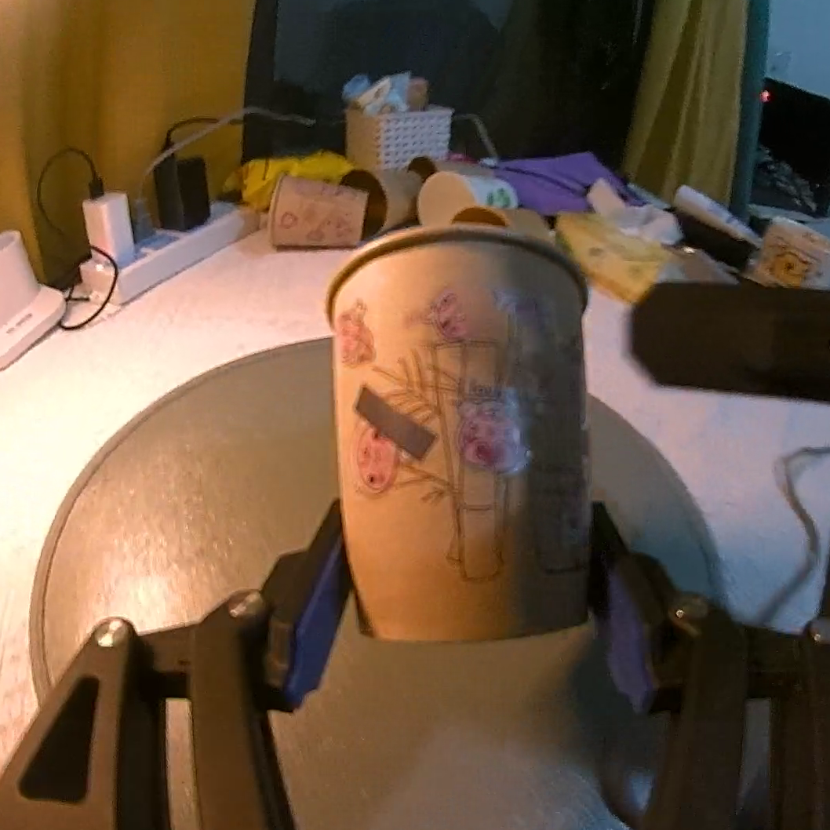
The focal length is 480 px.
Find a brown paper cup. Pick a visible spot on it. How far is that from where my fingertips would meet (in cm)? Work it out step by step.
Where the fingertips would meet: pixel (462, 518), depth ≈ 13.1 cm
Brown paper cup: pixel (456, 326), depth ≈ 9.4 cm
Forward = object depth − fingertip depth = 9.4 − 13.1 = -3.7 cm
Right of the fingertips ≈ -0.1 cm
Down from the fingertips ≈ -4.8 cm
Straight-line distance = √(forward² + right² + down²) = √((-3.7)² + (-0.1)² + (-4.8)²) = 6.1 cm
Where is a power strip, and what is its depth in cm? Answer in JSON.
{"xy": [169, 253], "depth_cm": 35.6}
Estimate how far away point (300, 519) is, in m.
0.194
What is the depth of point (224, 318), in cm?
31.8
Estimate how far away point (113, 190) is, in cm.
32.7
